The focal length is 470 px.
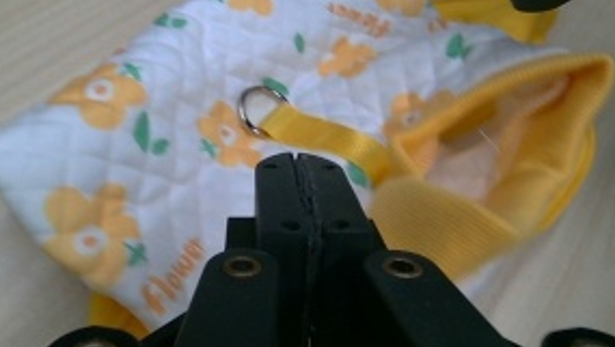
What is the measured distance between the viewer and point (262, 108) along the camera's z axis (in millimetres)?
189

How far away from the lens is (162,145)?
0.158 m

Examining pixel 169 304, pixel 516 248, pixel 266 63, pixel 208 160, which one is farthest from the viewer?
pixel 516 248

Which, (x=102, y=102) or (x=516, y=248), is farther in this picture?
(x=516, y=248)

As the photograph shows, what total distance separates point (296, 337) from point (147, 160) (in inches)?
3.76

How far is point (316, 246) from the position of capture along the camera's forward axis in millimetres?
79

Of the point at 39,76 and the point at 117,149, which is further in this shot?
the point at 39,76

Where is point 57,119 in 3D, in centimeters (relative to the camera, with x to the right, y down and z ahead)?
(-7.9, -1.7, 13.9)

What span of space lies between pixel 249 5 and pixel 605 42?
247 millimetres

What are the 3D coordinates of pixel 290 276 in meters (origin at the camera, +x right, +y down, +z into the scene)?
(-0.003, 0.017, 0.079)

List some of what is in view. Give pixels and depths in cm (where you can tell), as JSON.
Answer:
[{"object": "small metal ring", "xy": [262, 108]}, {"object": "yellow strap", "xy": [326, 141], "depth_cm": 19.0}]

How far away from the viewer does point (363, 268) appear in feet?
0.239

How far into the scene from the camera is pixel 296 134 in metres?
0.190

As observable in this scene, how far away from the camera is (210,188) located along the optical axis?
0.539 ft

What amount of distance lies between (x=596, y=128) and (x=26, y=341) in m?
0.292

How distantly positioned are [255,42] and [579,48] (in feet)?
0.723

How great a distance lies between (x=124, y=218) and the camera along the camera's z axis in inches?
5.63

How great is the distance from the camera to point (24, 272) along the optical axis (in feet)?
0.481
